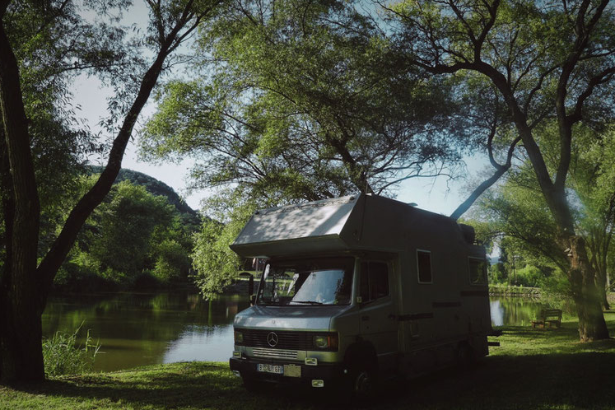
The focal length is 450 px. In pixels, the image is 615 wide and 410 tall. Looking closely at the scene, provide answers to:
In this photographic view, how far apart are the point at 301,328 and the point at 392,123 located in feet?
38.3

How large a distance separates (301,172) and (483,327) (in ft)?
29.1

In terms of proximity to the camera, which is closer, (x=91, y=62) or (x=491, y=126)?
(x=91, y=62)

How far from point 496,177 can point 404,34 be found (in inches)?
283

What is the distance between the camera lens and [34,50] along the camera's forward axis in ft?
37.1

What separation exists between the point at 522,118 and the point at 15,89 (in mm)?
15081

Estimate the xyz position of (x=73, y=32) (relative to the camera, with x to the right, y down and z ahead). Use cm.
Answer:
(-633, -467, 1207)

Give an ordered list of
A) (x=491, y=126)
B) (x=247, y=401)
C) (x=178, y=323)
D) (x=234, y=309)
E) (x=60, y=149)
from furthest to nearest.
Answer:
1. (x=234, y=309)
2. (x=178, y=323)
3. (x=491, y=126)
4. (x=60, y=149)
5. (x=247, y=401)

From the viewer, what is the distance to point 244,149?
18394 mm

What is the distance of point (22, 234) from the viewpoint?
9038 mm

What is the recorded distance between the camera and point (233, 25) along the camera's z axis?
57.3ft

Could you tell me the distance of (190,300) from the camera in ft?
154

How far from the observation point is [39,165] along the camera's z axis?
34.2ft

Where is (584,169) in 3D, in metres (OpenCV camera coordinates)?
(15.20, -1.96, 24.57)

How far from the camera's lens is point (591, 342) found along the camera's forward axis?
47.6 ft

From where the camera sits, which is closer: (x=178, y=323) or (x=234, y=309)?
(x=178, y=323)

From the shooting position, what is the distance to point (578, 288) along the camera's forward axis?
1466 centimetres

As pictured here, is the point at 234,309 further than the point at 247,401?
Yes

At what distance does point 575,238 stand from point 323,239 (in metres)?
11.3

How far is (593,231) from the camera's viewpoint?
24414 mm

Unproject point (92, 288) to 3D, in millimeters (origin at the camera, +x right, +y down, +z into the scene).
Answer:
(-25288, 9832, 52444)

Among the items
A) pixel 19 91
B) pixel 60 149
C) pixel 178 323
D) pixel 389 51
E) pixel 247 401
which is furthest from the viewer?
pixel 178 323

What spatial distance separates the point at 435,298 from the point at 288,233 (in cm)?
352
